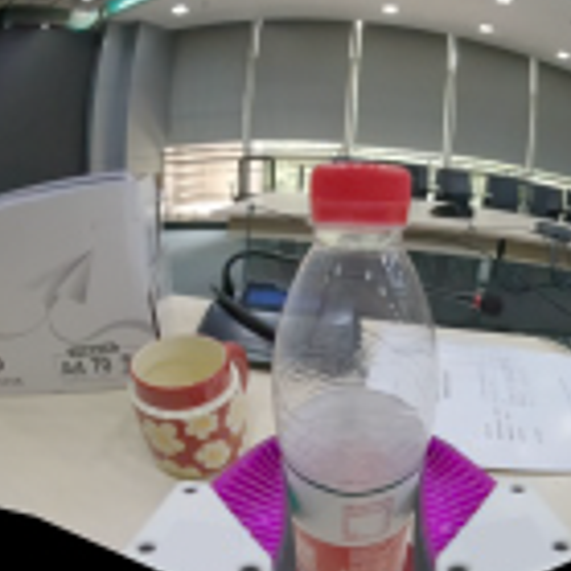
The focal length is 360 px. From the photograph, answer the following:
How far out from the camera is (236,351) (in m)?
0.328

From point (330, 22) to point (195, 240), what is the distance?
344.0 centimetres

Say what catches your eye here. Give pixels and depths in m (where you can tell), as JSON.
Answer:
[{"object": "pale table", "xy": [59, 474]}, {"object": "patterned cup", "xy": [186, 400], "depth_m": 0.230}, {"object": "clear plastic water bottle", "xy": [359, 392]}, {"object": "red cap", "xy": [363, 195]}, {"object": "white folded card", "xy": [51, 277], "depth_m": 0.292}]

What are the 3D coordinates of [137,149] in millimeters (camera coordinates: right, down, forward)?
(-2031, -1757, 4219)

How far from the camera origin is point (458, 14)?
2.925 metres

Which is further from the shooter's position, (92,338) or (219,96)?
(219,96)

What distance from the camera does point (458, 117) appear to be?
4.063m

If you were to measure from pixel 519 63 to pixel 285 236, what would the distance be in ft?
15.826

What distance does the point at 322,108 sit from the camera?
434.0 cm

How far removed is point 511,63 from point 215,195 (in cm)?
468.6

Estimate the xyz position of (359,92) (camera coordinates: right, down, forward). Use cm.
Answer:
(86.6, -256.4, 418.9)

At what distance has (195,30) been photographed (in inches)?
163.32

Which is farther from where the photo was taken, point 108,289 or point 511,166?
point 511,166

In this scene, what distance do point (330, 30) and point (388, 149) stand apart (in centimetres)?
191.2

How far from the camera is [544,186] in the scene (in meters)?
3.958

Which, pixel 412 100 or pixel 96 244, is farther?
pixel 412 100

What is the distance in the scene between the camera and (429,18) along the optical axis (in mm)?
3272

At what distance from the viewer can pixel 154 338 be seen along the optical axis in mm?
352
